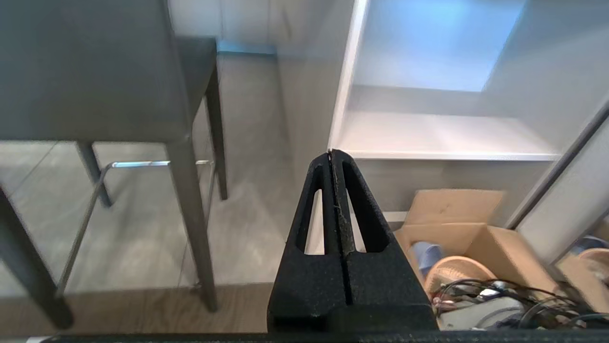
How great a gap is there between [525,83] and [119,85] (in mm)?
910

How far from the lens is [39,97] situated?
15.97 inches

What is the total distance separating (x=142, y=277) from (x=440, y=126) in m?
0.888

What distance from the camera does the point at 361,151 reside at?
628 mm

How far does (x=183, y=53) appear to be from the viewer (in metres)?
0.437

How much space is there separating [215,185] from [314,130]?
565 millimetres

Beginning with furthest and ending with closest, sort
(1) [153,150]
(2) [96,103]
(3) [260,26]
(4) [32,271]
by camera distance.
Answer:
(3) [260,26] → (1) [153,150] → (4) [32,271] → (2) [96,103]

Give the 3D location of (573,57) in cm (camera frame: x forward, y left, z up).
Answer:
(67.5, -59.2, 25.8)

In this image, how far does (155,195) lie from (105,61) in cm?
78.1

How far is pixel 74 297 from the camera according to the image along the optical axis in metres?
0.793

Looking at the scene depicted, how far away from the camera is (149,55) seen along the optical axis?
0.395 m

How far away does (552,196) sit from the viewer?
761 mm

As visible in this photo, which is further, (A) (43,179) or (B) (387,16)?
(A) (43,179)

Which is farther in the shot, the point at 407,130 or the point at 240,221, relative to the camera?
the point at 240,221

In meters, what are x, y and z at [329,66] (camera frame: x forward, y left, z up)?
(0.588, -0.045, 0.204)

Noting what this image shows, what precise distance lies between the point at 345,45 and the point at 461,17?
0.494 m

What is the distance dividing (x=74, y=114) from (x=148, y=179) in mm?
767

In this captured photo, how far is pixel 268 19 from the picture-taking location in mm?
2015

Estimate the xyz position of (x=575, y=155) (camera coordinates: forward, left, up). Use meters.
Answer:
(0.705, -0.625, 0.044)

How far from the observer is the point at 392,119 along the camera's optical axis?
748mm

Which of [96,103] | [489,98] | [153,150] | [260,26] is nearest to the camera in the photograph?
[96,103]

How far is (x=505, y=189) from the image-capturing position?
863mm

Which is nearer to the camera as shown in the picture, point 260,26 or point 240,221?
point 240,221
